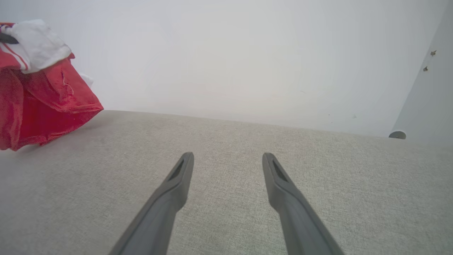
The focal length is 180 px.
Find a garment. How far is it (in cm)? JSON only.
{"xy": [42, 103], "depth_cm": 31.9}
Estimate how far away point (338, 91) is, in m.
0.454
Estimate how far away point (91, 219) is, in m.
0.196
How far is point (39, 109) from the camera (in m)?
0.326
